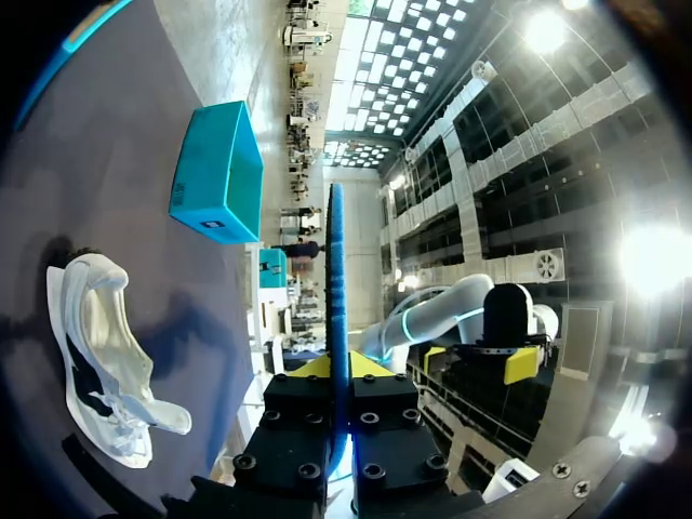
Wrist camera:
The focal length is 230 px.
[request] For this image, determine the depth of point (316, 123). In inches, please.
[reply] It's 264.1 inches away.
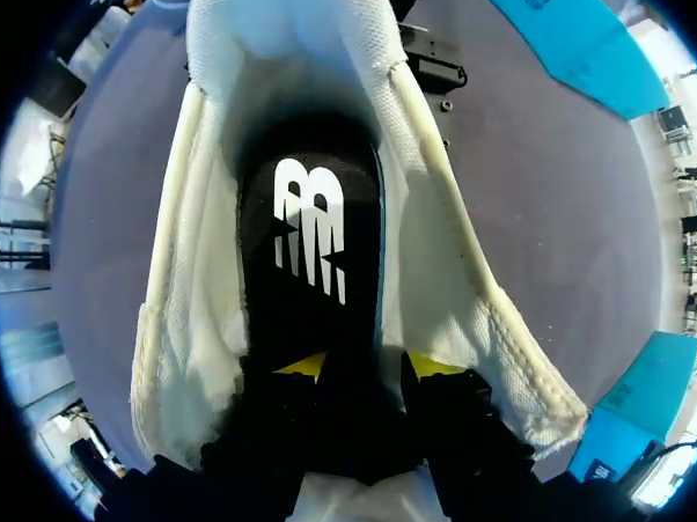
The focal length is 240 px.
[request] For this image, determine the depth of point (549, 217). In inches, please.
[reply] It's 5.4 inches away.
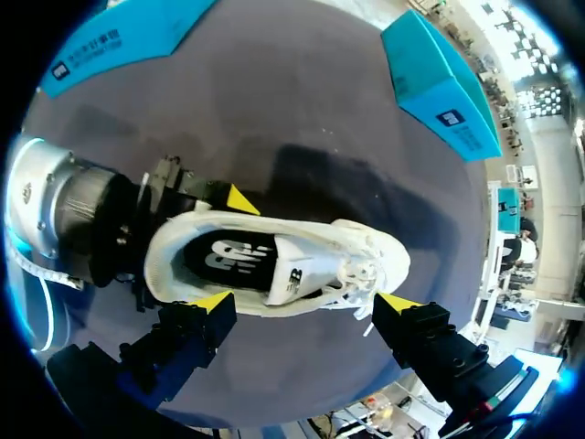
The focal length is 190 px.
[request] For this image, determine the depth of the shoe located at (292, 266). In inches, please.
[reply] It's 5.0 inches away.
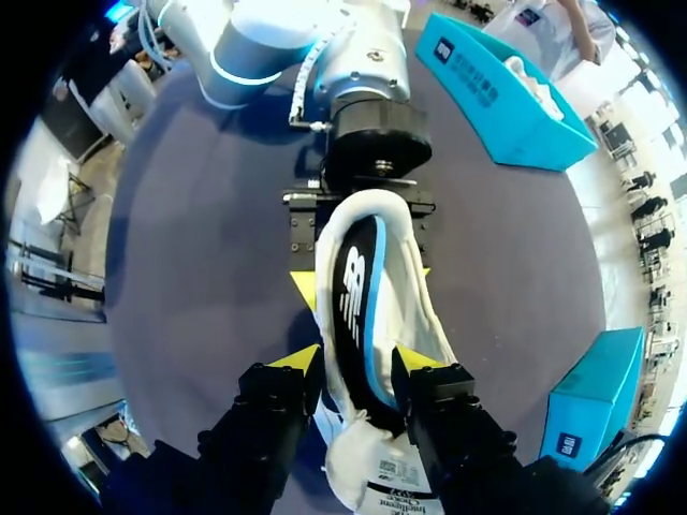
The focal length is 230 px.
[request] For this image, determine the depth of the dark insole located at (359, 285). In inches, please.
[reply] It's 4.8 inches away.
